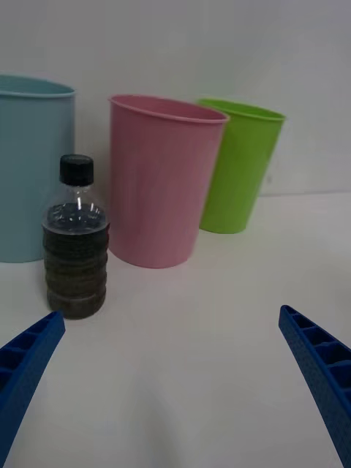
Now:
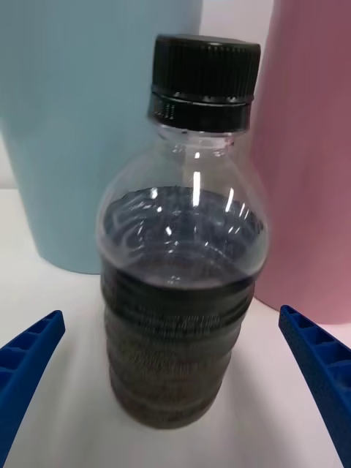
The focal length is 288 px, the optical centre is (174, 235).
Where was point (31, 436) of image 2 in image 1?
[12, 331]
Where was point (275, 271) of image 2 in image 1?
[131, 241]
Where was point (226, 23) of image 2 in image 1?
[91, 103]
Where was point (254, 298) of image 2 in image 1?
[126, 260]
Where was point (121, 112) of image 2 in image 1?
[38, 167]
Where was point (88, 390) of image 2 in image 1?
[37, 311]
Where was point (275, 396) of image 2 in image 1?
[134, 297]
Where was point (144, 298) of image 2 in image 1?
[64, 242]
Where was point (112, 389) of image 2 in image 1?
[51, 307]
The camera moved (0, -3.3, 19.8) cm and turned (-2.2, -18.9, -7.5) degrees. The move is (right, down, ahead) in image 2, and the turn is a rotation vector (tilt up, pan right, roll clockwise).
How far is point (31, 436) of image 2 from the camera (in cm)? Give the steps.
Match in image 1: (12, 331)
Lens distortion: small
With the camera's turn undone = (12, 331) rotated by (2.2, 18.9, 7.5) degrees = (113, 295)
Parallax in y = 295 − 436 = -141 px
Pixels from centre = 295 − 235 = 60 px
Depth = (focal length × move down − pixels from centre × move ahead) ÷ parallax = (288 × (-3.3) − 60 × 19.8) ÷ (-141) = (-950.4 − 1188) ÷ (-141) = -2138.4 ÷ (-141) = 15.2 cm
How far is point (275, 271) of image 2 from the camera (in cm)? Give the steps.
Match in image 1: (131, 241)
Lens distortion: small
With the camera's turn undone = (131, 241) rotated by (2.2, 18.9, 7.5) degrees = (227, 230)
Parallax in x = 227 − 275 = -48 px
Pixels from centre = 227 − 174 = 53 px
Depth = (focal length × move right − pixels from centre × move ahead) ÷ parallax = (288 × 0 − 53 × 19.8) ÷ (-48) = (0 − 1049.4) ÷ (-48) = -1049.4 ÷ (-48) = 21.9 cm
